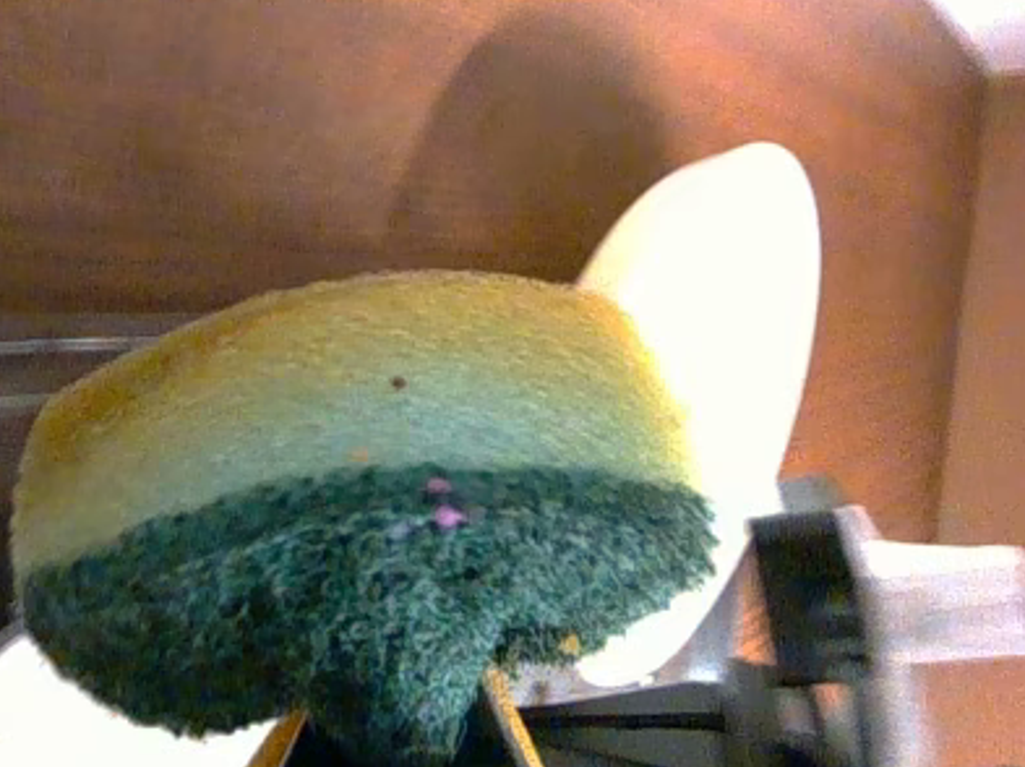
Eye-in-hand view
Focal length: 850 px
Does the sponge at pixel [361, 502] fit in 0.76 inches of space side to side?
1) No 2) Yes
1) No
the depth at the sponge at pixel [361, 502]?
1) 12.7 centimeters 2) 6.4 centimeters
2) 6.4 centimeters
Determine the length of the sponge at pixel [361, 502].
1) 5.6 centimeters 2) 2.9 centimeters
1) 5.6 centimeters
